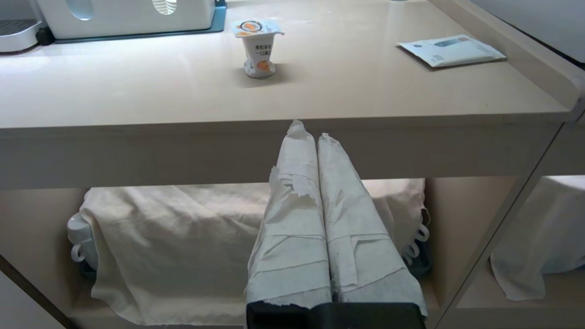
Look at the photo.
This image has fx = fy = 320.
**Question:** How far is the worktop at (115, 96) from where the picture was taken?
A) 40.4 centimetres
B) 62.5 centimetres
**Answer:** A) 40.4 centimetres

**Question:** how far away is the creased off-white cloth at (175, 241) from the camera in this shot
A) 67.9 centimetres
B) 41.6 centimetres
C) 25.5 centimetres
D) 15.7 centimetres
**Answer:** A) 67.9 centimetres

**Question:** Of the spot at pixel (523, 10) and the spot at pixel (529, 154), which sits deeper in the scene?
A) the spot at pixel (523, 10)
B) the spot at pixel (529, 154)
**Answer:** A) the spot at pixel (523, 10)

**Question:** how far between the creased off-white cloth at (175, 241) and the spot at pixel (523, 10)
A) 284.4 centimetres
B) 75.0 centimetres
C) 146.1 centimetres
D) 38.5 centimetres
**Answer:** B) 75.0 centimetres

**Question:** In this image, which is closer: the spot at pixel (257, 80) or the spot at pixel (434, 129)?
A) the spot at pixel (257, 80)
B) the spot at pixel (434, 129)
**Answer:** B) the spot at pixel (434, 129)

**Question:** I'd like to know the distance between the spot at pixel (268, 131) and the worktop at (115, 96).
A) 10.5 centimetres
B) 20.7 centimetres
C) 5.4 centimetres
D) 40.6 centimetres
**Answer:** B) 20.7 centimetres

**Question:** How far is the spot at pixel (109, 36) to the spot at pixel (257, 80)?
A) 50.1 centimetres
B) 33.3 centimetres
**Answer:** B) 33.3 centimetres

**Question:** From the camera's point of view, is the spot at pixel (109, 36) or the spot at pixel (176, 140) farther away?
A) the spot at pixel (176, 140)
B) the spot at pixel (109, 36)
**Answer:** B) the spot at pixel (109, 36)

